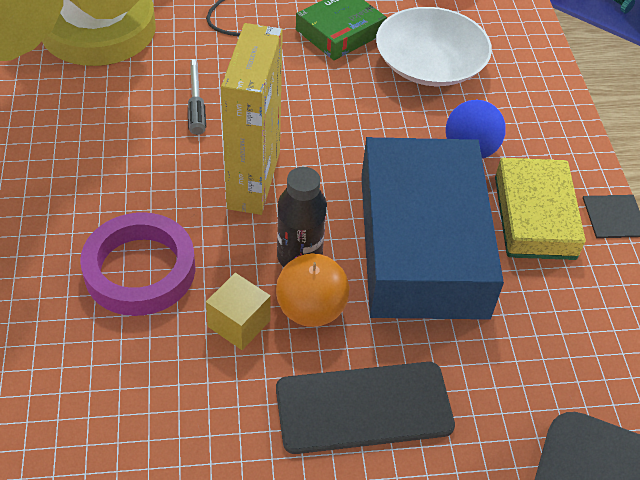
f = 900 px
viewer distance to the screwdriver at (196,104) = 1001 millimetres
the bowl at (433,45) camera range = 1107 millimetres
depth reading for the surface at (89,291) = 854 millimetres
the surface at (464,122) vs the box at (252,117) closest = The box at (252,117)
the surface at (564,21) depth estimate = 2173 millimetres
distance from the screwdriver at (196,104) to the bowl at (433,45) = 309 millimetres
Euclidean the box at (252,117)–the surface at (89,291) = 227 millimetres
